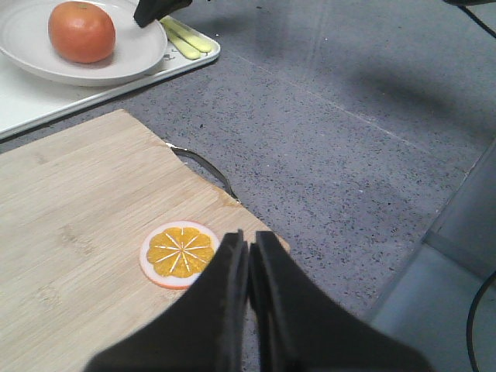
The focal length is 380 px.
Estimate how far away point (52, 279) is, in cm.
25.9
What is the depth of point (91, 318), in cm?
24.2
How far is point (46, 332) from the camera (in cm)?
23.4
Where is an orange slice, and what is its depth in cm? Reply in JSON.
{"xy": [180, 248], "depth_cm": 27.9}
